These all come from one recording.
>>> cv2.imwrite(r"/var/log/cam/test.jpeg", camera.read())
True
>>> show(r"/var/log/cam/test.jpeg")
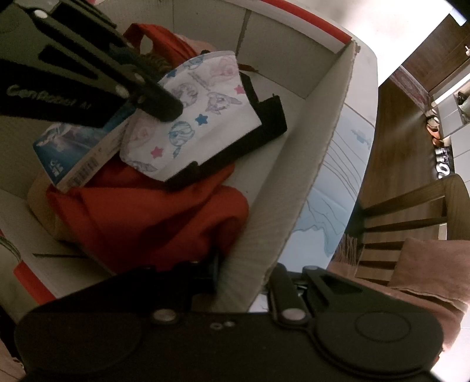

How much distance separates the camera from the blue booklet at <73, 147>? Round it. 11 centimeters.
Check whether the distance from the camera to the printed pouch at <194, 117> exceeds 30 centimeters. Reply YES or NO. NO.
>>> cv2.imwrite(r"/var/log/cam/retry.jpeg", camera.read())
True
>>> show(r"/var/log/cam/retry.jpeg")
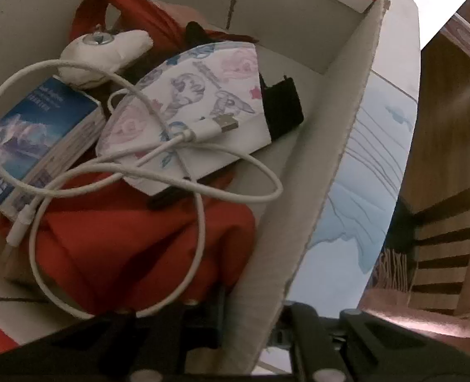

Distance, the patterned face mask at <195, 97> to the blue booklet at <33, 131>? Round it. 9 centimeters.
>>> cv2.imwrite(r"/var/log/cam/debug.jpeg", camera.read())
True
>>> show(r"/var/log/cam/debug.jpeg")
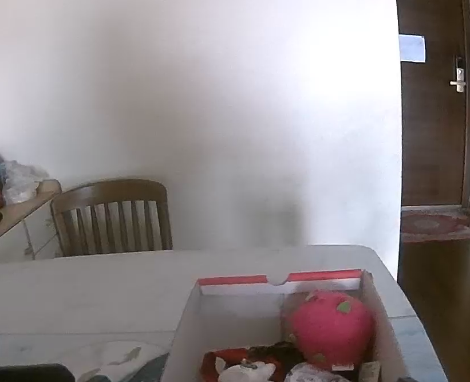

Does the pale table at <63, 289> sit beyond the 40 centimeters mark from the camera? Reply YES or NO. YES.
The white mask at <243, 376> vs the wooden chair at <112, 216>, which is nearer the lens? The white mask.
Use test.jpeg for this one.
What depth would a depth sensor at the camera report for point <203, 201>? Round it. 14 centimeters.
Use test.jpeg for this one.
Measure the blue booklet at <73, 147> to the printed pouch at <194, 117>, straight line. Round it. 8 centimeters.
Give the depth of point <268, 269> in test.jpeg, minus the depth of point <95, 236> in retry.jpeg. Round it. -5 centimeters.
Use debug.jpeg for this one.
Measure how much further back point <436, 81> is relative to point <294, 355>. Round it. 243 centimeters.
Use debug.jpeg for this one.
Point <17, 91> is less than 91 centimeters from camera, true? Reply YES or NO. NO.
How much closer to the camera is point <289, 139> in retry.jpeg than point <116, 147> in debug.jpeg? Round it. 129 centimeters.
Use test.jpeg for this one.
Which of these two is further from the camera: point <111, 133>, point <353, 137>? Point <353, 137>.
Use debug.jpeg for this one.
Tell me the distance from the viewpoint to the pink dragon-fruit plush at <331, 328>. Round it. 42 centimeters.
